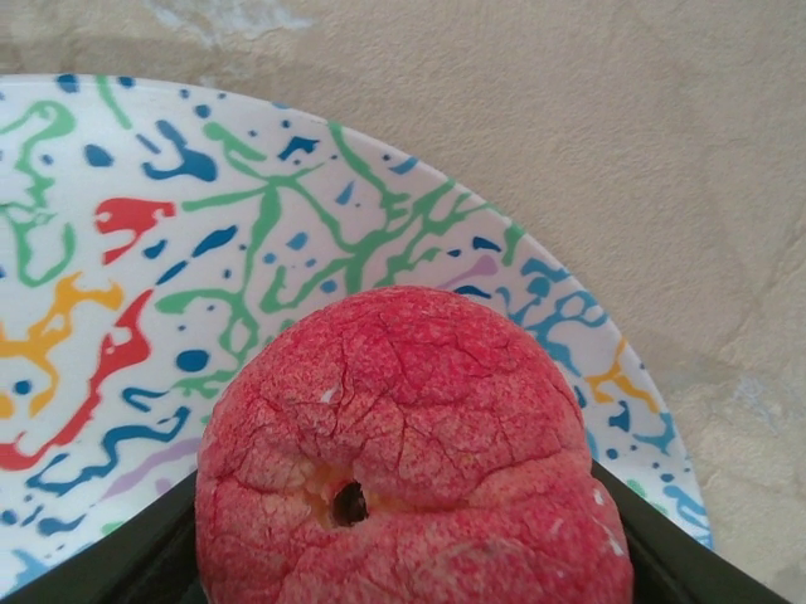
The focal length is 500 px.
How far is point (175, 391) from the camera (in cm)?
9.8
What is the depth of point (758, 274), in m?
0.122
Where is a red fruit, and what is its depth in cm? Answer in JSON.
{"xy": [407, 393], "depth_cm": 6.3}
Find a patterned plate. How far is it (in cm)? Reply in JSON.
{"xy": [180, 220], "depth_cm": 9.3}
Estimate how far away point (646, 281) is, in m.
0.117
